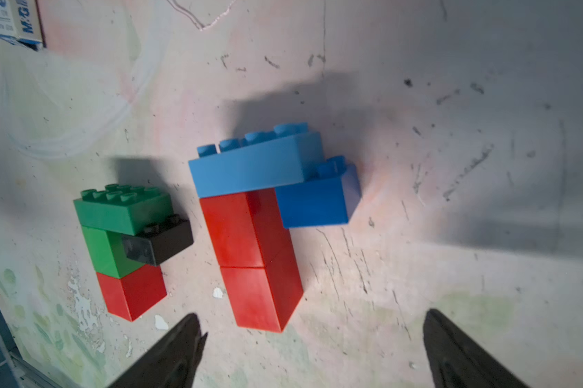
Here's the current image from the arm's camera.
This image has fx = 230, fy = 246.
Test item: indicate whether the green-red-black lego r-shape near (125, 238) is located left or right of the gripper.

From the hand's current position, the green-red-black lego r-shape near (125, 238) is to the left.

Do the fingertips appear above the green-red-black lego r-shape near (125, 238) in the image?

No.

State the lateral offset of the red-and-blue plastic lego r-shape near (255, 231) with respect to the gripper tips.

The sideways correction needed to align the end effector with the red-and-blue plastic lego r-shape near (255, 231) is 0.027 m to the left.

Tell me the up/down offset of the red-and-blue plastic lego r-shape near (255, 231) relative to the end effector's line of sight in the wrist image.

In gripper coordinates, the vertical delta from the gripper's pointing axis to the red-and-blue plastic lego r-shape near (255, 231) is 0.015 m up.

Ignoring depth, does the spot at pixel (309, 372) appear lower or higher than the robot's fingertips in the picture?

The spot at pixel (309, 372) is lower in the picture.

